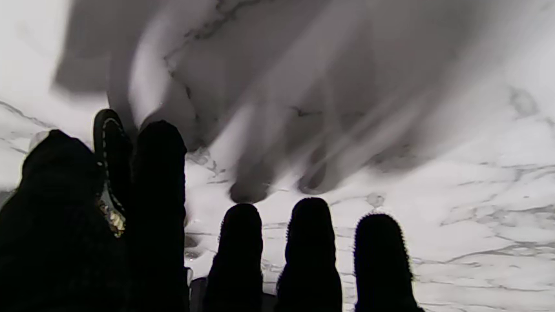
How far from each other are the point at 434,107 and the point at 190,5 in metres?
0.08

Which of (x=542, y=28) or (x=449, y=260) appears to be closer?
(x=542, y=28)

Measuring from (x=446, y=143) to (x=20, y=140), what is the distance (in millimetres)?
164

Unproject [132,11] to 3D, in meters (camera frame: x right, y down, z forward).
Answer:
(-0.037, -0.037, 0.086)

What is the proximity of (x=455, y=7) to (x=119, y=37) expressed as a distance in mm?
84

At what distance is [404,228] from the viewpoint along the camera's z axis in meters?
0.20

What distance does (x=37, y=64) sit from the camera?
9.8 cm

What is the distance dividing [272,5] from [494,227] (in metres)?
0.17

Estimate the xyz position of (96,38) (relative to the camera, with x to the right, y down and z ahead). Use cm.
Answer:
(-5.0, -3.3, 9.2)

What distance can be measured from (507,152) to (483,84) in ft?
0.14

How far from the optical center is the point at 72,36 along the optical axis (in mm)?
90

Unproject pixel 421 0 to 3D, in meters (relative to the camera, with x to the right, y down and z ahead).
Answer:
(0.032, -0.036, 0.088)

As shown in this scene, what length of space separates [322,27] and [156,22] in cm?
4.3

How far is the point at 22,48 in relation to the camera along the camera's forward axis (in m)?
0.09

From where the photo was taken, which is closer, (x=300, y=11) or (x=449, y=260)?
(x=300, y=11)

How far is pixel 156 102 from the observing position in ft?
0.37

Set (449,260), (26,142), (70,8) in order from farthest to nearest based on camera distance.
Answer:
(449,260) > (26,142) > (70,8)

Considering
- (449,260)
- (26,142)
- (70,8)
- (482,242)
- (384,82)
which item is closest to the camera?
(70,8)

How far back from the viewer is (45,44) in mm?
92

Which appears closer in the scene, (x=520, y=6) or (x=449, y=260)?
(x=520, y=6)

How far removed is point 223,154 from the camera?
14.0 centimetres

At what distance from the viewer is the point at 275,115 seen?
12.1 cm

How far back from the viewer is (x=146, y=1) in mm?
83
